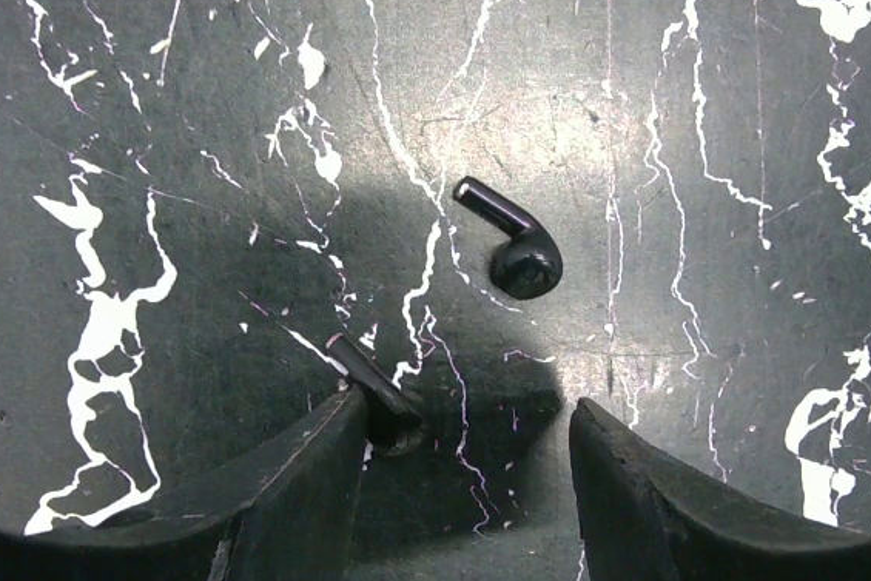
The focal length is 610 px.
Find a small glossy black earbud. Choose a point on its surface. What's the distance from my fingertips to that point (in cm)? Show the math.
Where the fingertips would meet: at (465, 404), depth: about 14.9 cm
Small glossy black earbud: at (526, 262), depth: about 13.9 cm
Forward = object depth - fingertip depth = 13.9 - 14.9 = -1.0 cm
Right of the fingertips: about 1.4 cm
Down from the fingertips: about -3.4 cm
Total distance = sqrt(forward^2 + right^2 + down^2) = sqrt((-1.0)^2 + 1.4^2 + (-3.4)^2) = 3.8 cm
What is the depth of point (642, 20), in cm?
14.3
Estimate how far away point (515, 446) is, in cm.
15.9
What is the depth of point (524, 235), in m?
0.141
